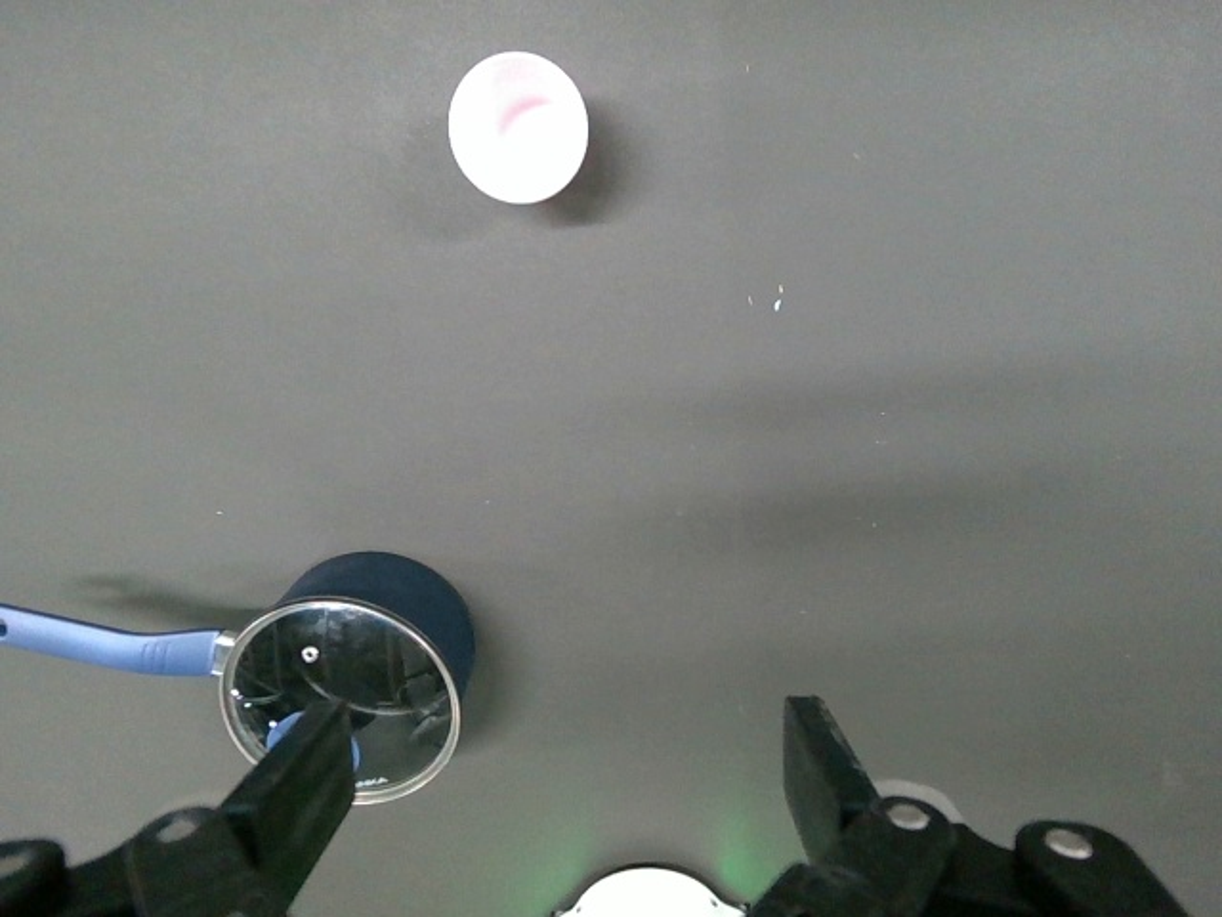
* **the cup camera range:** 19 inches
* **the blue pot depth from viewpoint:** 21 inches
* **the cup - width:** 3 inches
